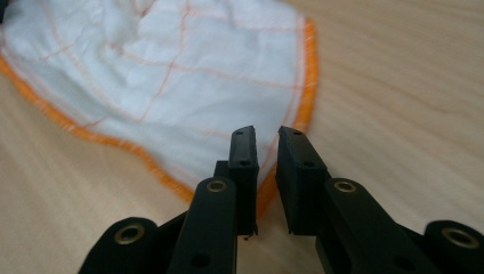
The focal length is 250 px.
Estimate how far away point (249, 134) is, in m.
0.097
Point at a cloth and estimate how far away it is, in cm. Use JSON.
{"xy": [153, 74], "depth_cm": 16.4}
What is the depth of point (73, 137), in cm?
14.9
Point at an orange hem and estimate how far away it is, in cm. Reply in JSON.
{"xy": [267, 188], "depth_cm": 11.3}
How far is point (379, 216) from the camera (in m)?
0.058
